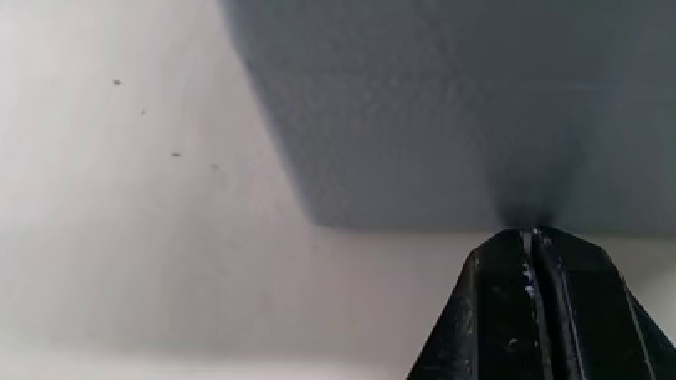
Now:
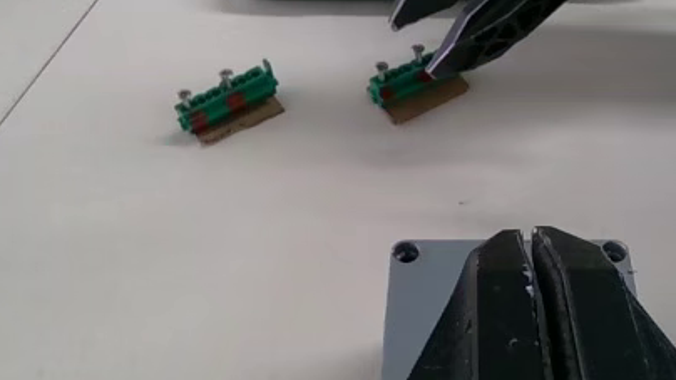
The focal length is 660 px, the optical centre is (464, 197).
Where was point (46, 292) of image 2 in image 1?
out of view
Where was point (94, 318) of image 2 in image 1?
out of view
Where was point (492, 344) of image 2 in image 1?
on the gripper
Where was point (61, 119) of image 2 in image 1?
out of view
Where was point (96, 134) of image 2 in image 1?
out of view
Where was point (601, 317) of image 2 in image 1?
on the gripper
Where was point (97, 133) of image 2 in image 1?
out of view
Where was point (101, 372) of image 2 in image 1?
out of view
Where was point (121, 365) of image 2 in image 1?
out of view
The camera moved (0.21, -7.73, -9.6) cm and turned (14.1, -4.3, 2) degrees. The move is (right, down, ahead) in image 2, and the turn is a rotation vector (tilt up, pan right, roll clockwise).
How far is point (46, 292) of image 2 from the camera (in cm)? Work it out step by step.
In image 1: out of view, so can't triangulate
Depth by eye ≈ 26.1 cm
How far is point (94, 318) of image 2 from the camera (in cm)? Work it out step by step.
In image 1: out of view, so can't triangulate
Depth by eye ≈ 25.3 cm
